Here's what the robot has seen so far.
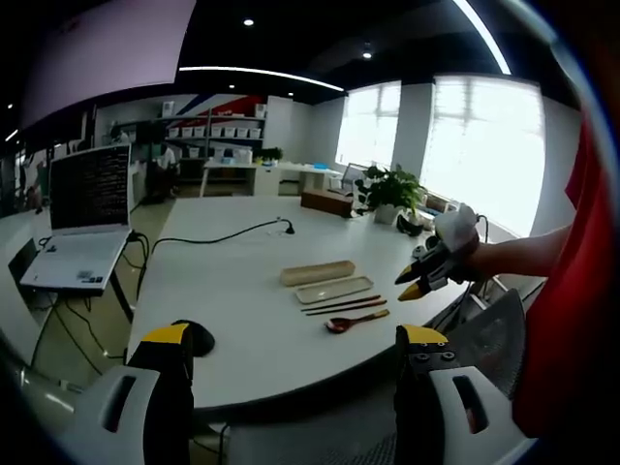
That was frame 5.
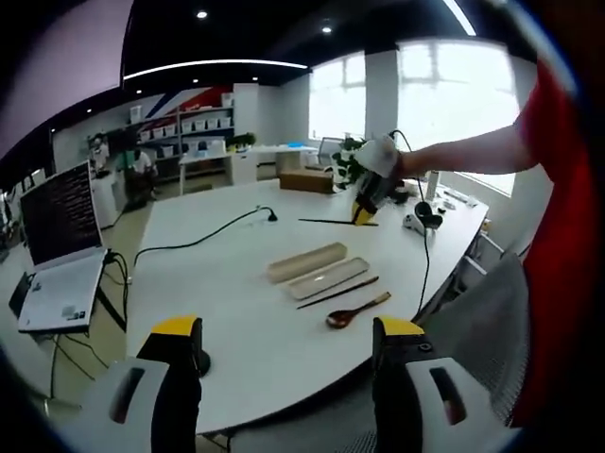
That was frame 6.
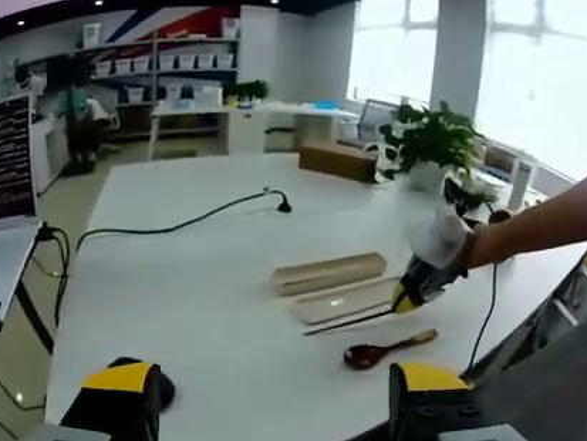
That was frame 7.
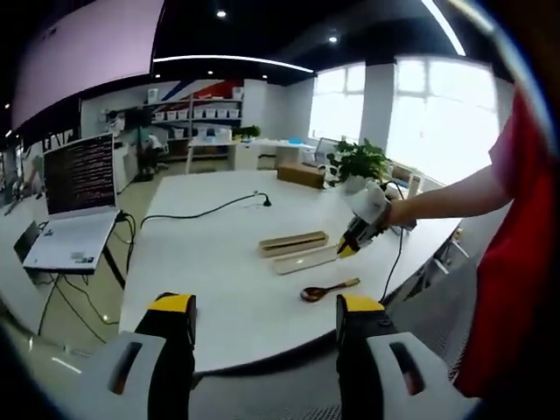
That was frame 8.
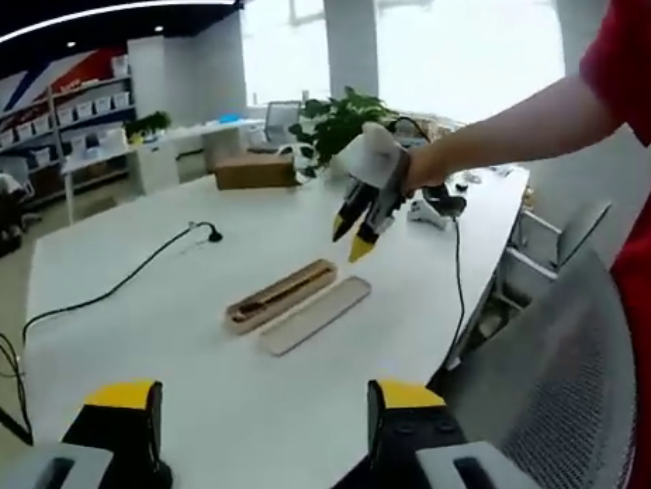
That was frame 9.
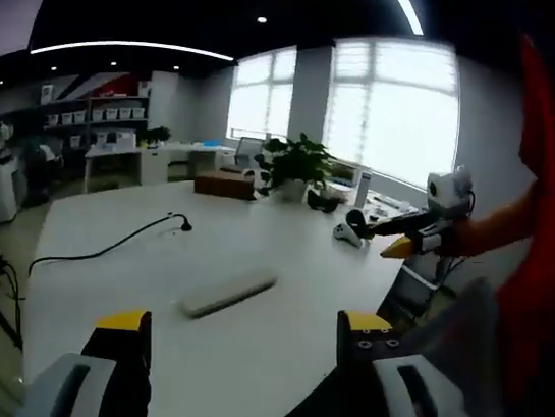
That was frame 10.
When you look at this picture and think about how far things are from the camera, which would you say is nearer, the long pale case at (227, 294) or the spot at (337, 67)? The long pale case at (227, 294).
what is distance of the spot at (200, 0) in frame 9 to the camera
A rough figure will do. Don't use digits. Two thousand nine hundred sixty-four millimetres.
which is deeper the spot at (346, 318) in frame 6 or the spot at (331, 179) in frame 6 The spot at (331, 179) in frame 6.
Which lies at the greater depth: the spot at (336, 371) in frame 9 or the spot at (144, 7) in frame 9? The spot at (144, 7) in frame 9.
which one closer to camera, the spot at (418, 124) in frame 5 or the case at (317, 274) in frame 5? The case at (317, 274) in frame 5.
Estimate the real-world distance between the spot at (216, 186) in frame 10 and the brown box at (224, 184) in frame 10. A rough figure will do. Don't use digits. Forty-four millimetres.
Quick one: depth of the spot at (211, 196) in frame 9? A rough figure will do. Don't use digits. One thousand twenty-four millimetres.
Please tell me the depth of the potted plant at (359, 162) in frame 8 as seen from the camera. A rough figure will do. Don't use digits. One thousand forty-seven millimetres.
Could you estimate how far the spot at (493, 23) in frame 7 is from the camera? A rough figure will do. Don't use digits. One thousand nine hundred eighty-eight millimetres.
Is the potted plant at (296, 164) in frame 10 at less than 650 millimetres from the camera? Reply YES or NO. NO.
